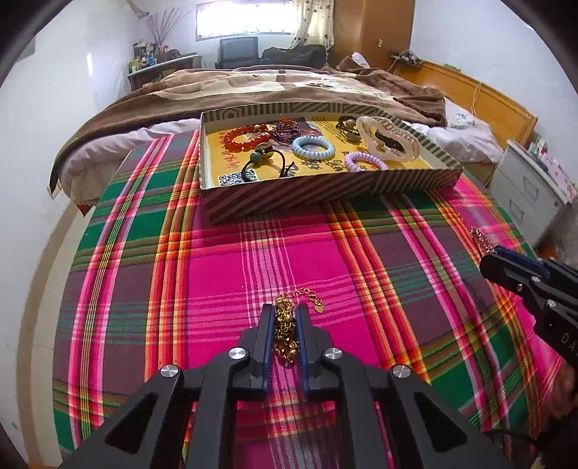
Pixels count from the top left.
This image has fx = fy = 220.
What depth does the camera see the point at column 237, row 310 at?
0.131 metres
What depth does the camera see the point at column 215, row 288 at?
0.139 metres
What depth does the camera see the point at column 454, row 165 at?
0.229 metres
What depth does the camera see the point at column 286, row 375 at?
0.108 metres
What depth does the camera see the point at column 238, row 132 at?
0.281 metres
What depth does the camera see the point at column 308, row 118 at?
0.333 metres
Estimate depth: the point at column 110, row 157.
0.400 metres
